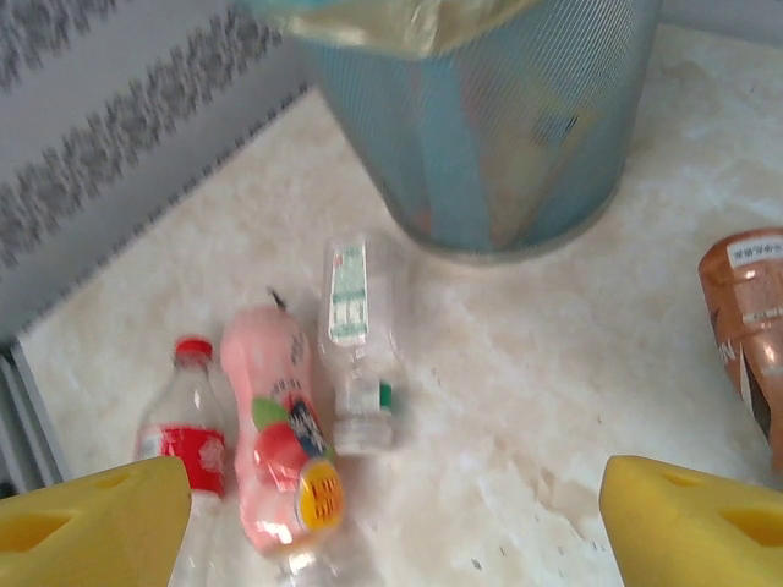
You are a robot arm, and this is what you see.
Q: Sideways distance, fingertips to the pink bottle near (275,442)? (Unit: cm) Just the number. Count left as positive.
A: +7.3
Q: In which direction and by how much should the end effector translate sideways to align with the red-labelled bottle near (190,428)? (Unit: cm) Just the number. Positive means left.
A: +14.4
Q: what sideways move puts the gripper in line with the brown bottle near (749,332)? (Unit: cm) Just the number. Count left as positive.
A: -20.2
Q: If we only count the gripper's forward direction, how far is the red-labelled bottle near (190,428) from the fingertips? (Unit: cm) Just the number.
A: 20.0
